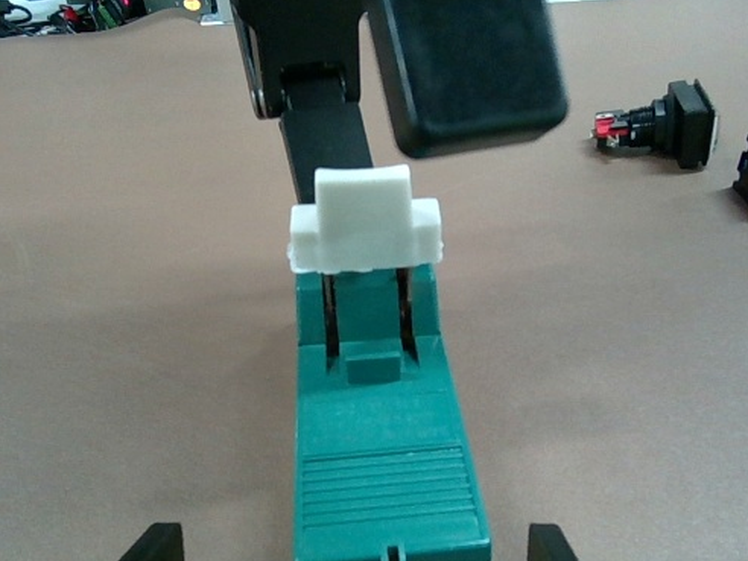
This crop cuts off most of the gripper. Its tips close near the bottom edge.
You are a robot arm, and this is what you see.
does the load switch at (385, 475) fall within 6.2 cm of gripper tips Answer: yep
